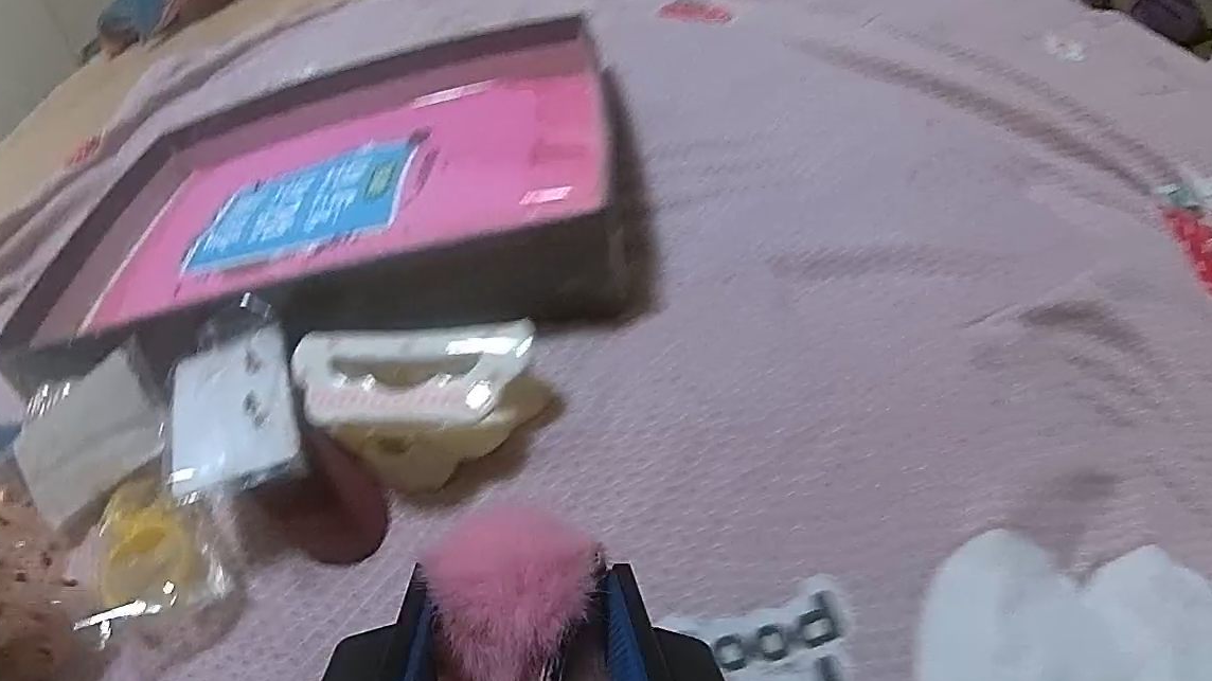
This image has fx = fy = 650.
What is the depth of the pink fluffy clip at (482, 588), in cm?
12.0
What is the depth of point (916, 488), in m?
0.15
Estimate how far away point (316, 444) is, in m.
0.19
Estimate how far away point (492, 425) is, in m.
0.18
